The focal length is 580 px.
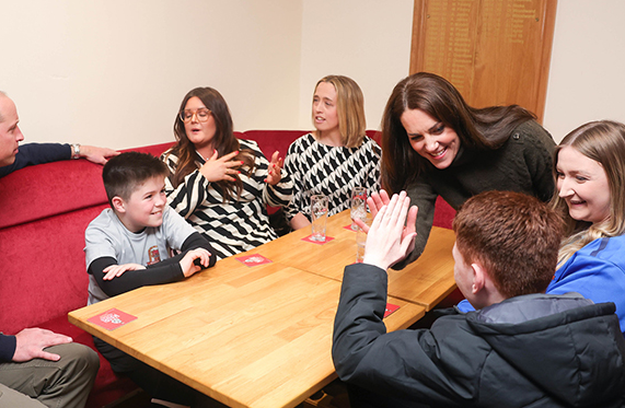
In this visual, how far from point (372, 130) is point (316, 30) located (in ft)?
3.06

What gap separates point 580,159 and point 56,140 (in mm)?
2301

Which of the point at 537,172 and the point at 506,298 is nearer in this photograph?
the point at 506,298

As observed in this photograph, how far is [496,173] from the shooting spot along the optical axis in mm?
2229

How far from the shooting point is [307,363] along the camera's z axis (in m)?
1.44

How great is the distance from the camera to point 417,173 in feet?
7.77

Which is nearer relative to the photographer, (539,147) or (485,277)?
(485,277)

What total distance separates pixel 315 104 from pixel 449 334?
6.50 feet

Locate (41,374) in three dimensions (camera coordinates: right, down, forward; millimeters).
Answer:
(-841, 528, 1793)

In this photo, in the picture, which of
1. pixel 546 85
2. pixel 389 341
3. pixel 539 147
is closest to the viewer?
pixel 389 341

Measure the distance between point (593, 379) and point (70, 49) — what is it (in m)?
2.61

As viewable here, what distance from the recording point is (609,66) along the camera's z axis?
318 centimetres

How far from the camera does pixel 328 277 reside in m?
2.00

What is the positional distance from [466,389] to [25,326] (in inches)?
73.1

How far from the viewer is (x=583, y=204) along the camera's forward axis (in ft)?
5.47

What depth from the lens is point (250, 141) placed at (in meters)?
2.95

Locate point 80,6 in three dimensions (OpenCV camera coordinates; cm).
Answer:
(-113, -97, 278)

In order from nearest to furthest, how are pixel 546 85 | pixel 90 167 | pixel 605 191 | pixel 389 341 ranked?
pixel 389 341, pixel 605 191, pixel 90 167, pixel 546 85

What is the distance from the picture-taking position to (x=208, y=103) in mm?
2653

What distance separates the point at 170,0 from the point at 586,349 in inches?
113

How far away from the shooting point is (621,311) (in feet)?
4.86

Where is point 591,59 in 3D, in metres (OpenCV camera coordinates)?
(1.53, -0.79, 3.22)

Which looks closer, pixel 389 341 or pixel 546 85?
pixel 389 341
